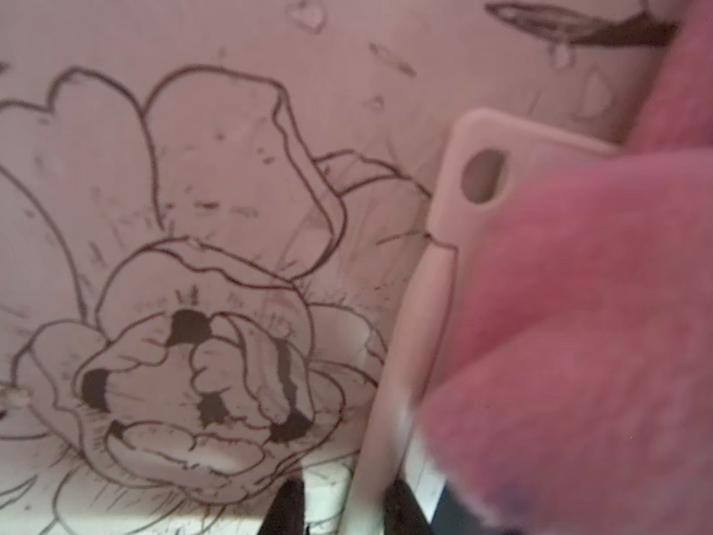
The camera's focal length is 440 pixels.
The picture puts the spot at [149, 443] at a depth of 8 cm.
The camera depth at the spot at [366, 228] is 7 cm.
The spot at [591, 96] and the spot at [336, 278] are 5 cm apart.
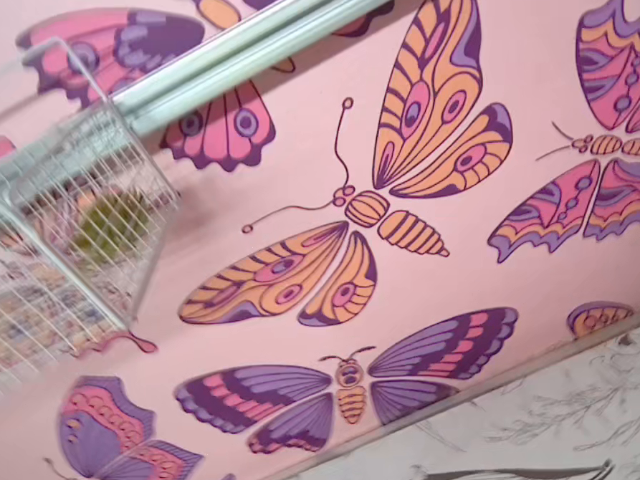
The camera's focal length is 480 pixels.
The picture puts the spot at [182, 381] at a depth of 53 cm.
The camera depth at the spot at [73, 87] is 40 cm.
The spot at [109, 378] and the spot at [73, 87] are 27 cm apart.
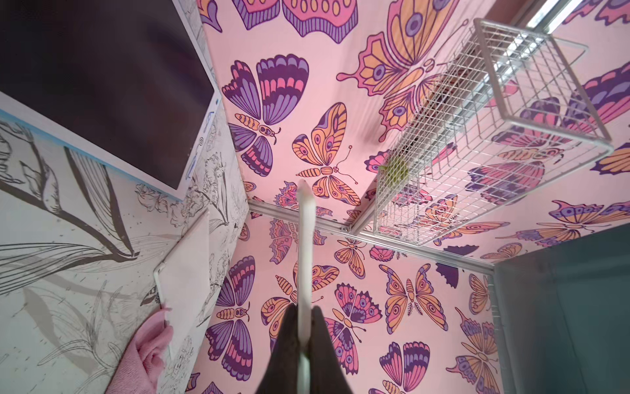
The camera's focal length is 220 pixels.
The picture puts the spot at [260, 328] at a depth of 68 cm.
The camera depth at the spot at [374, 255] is 82 cm.
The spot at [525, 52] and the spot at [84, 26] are 42 cm apart.
